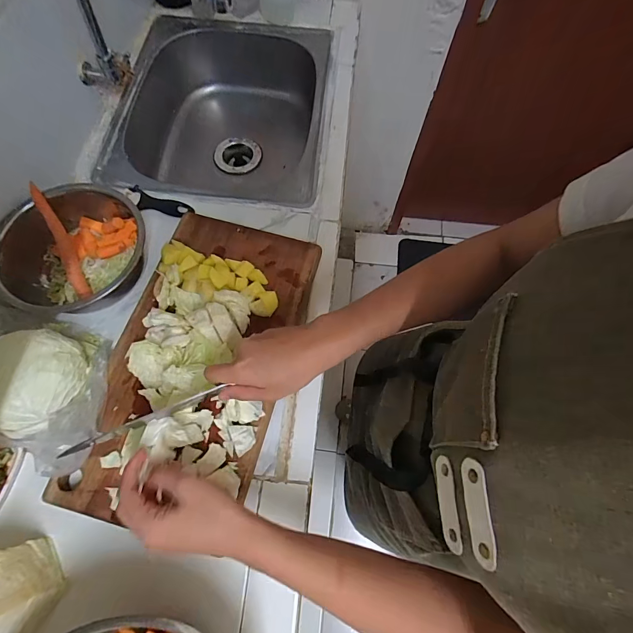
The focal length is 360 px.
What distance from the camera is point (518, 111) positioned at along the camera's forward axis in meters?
1.300

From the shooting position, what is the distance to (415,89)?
1.046m

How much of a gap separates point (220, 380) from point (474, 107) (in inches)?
52.44

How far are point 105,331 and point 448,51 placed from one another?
3.490 feet

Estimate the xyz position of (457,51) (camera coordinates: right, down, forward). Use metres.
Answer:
(0.382, -0.720, 0.959)

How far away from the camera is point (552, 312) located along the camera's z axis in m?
0.236

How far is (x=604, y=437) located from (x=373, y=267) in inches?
58.36

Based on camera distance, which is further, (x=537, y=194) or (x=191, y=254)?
(x=537, y=194)

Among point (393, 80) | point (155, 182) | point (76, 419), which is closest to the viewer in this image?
point (76, 419)

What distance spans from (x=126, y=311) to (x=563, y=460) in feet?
1.773

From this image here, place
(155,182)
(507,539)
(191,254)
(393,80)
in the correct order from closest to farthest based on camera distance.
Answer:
1. (507,539)
2. (191,254)
3. (155,182)
4. (393,80)

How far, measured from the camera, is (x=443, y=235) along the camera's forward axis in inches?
66.79

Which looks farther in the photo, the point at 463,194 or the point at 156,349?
the point at 463,194

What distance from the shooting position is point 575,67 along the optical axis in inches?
46.26

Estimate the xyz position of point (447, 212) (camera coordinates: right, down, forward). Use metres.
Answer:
(0.620, -0.496, 1.695)

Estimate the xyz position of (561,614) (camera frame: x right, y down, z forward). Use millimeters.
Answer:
(127, 154, 188)

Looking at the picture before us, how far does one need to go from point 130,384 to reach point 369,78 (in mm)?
1013

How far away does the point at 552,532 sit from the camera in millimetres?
194

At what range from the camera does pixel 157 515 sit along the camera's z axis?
0.315 m

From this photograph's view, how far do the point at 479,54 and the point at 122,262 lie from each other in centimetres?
111.5

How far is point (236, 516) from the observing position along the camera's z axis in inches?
12.78

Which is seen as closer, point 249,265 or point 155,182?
point 249,265

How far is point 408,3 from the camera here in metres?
0.784
